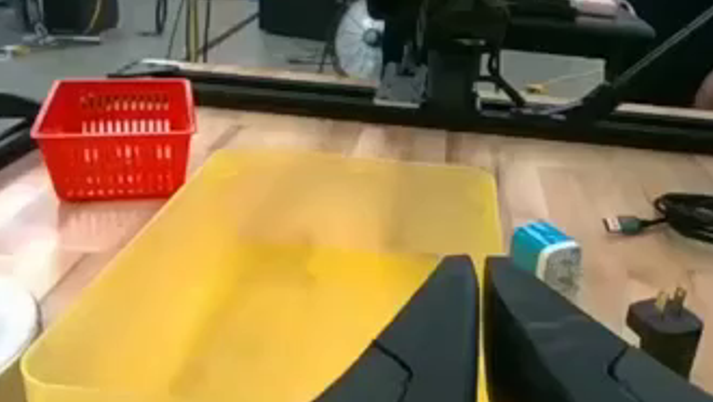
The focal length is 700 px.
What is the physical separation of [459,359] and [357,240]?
16.66 inches

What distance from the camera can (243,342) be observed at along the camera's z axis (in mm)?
391

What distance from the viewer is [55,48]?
3776 millimetres

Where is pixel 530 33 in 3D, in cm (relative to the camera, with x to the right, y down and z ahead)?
(29.5, -28.4, 115.1)

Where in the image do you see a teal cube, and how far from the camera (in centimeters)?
(543,253), 43.6 centimeters

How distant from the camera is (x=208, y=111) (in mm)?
770

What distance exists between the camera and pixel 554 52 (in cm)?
116.8

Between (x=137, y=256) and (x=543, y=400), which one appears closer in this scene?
(x=543, y=400)

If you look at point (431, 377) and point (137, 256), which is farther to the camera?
point (137, 256)

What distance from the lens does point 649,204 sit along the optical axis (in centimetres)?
60.6

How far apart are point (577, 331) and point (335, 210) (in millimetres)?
416

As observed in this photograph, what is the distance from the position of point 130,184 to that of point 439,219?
24.8 centimetres

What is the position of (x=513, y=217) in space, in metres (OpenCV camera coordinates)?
(0.131, 0.013, 0.575)

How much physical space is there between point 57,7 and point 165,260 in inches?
159.36

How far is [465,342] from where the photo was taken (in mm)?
76

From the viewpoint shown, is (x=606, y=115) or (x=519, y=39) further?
(x=519, y=39)

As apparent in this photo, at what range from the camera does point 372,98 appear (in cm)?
78.6

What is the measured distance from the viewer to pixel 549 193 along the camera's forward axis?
0.62m
